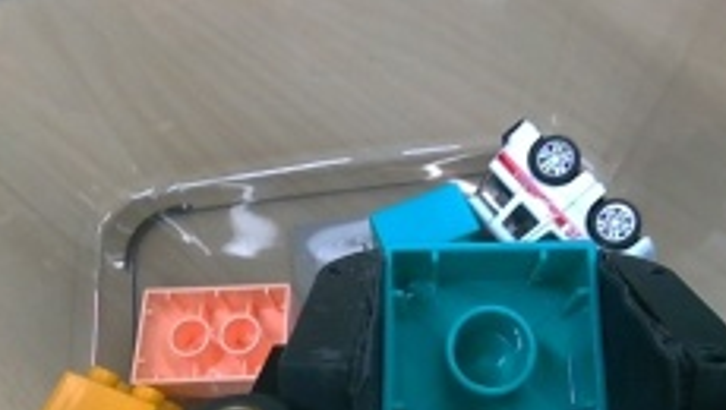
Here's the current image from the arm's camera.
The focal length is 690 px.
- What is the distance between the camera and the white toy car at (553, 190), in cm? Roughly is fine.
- The depth is 21 centimetres.
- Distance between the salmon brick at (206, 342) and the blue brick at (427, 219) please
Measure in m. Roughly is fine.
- Estimated: 0.08 metres.
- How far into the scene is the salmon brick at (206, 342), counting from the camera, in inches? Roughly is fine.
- Roughly 9 inches from the viewpoint.
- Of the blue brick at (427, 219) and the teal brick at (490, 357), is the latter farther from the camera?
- No
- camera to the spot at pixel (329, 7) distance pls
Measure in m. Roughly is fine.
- I'd estimate 0.32 metres.
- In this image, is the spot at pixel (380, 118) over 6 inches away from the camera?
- Yes
